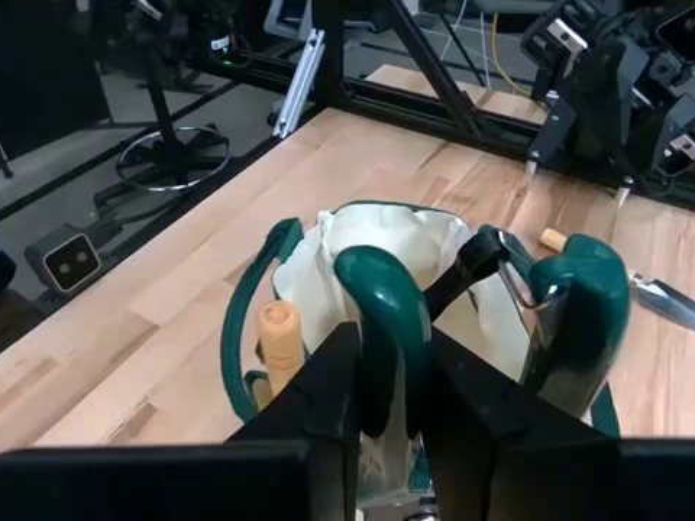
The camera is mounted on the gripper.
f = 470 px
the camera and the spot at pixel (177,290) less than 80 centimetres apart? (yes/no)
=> yes
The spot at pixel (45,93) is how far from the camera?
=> 216.5 centimetres
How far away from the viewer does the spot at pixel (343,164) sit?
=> 59.5 centimetres
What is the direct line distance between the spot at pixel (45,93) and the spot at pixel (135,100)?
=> 49.9 centimetres
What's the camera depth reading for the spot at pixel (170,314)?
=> 41.8 centimetres
